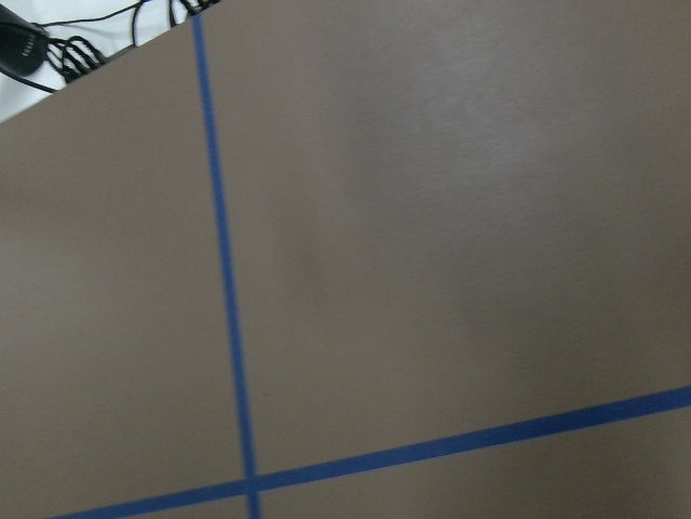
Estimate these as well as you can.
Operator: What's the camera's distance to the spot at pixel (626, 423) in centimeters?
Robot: I'd say 27.1 centimeters.
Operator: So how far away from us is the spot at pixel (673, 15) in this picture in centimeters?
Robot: 30.3 centimeters.
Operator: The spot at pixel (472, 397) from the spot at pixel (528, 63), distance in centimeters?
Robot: My estimate is 22.0 centimeters.
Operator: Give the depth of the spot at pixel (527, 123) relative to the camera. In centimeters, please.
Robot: The camera is 32.3 centimeters from the spot at pixel (527, 123).
